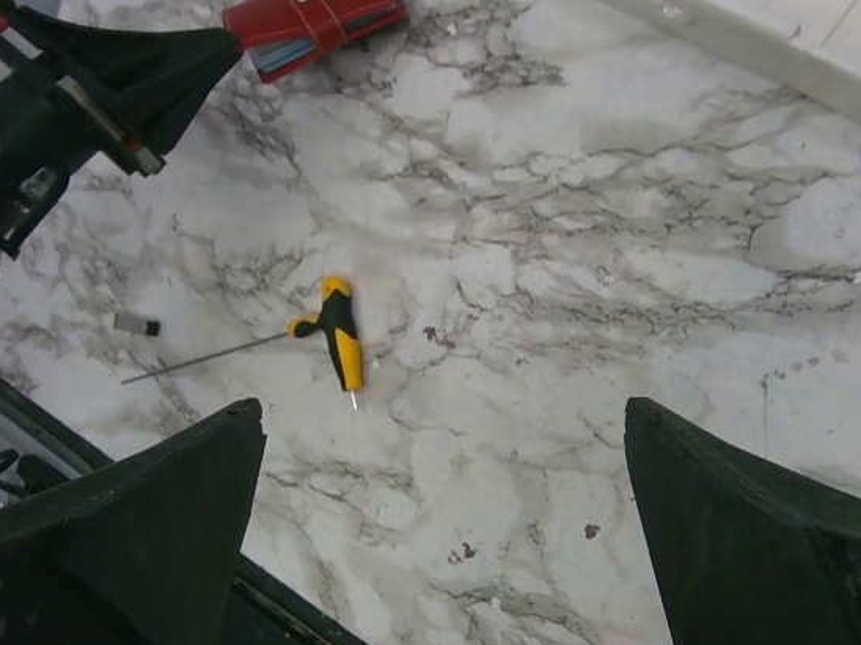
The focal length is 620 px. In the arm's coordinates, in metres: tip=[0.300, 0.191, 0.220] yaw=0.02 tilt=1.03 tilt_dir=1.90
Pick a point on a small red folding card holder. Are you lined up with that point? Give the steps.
Small red folding card holder: at (340, 3)
Going straight down, the gripper lands at: (634, 394)
Error right in the image: about -0.160 m
Error up in the image: about 0.246 m
Image right, in the arm's axes = (cos(yaw), sin(yaw)) = (cos(0.02), sin(0.02)) = (1.000, 0.020)
Image up, in the arm's axes = (-sin(yaw), cos(yaw)) = (-0.020, 1.000)
Move = error right * image right + error up * image up = -0.160 * (1.000, 0.020) + 0.246 * (-0.020, 1.000) = (-0.165, 0.243) m
Goal = tip + move = (0.300, 0.191) + (-0.165, 0.243) = (0.135, 0.434) m
Distance to move = sqrt((-0.165)^2 + 0.243^2) = 0.294 m
Lined up (within 0.02 m)? 0.294 >= 0.02, so no
